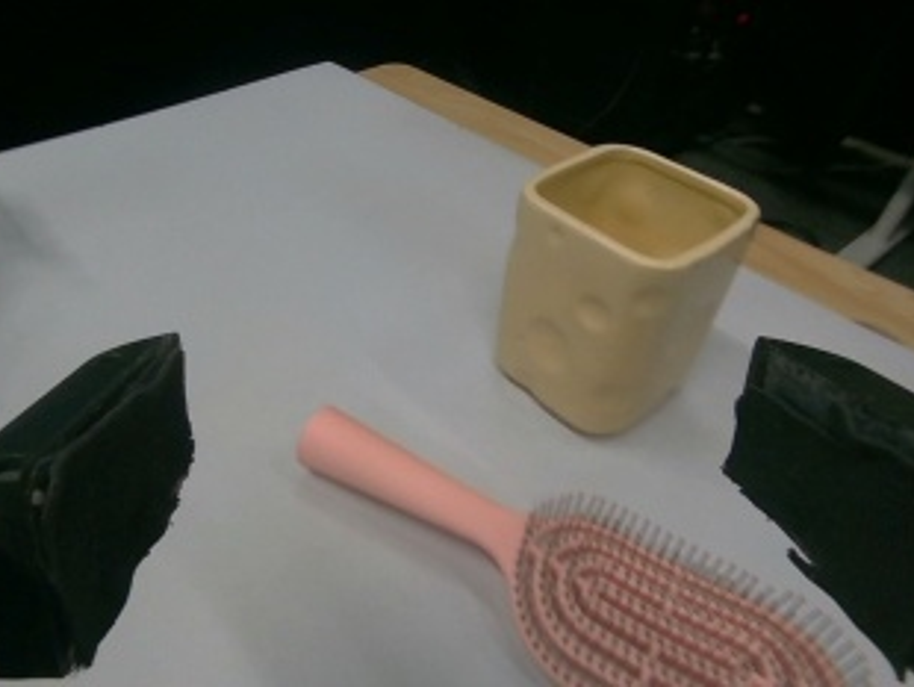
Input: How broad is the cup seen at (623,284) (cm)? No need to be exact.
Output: 10
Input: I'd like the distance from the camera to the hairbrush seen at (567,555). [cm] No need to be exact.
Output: 25
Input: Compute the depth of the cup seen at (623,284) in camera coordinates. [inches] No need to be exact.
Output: 10
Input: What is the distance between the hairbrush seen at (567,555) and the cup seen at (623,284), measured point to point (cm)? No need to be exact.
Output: 11
